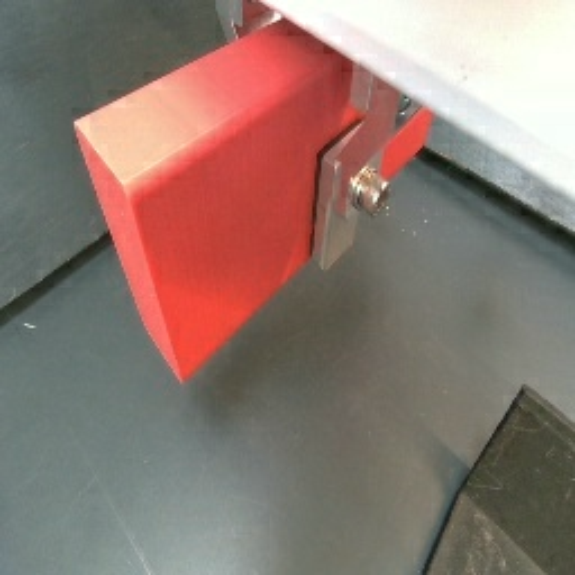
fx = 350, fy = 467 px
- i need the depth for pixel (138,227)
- It's 84 mm away.
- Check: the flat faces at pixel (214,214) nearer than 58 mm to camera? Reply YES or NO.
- NO
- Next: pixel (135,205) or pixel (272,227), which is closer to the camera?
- It looks like pixel (135,205) is nearer.
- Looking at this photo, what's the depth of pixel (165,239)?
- 91 mm or so.
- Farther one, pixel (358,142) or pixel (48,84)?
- Pixel (48,84) is deeper.
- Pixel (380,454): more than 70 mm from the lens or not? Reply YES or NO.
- YES
